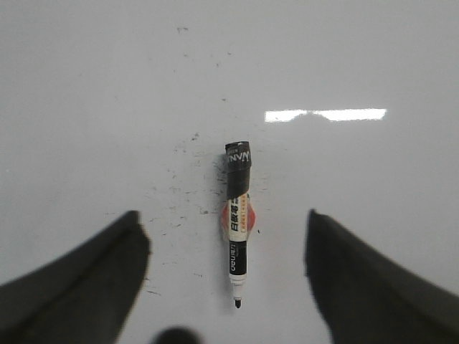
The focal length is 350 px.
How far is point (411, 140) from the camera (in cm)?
30.4
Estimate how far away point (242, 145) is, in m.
0.281
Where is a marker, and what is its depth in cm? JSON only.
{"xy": [237, 229], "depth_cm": 28.7}
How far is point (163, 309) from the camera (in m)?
0.324
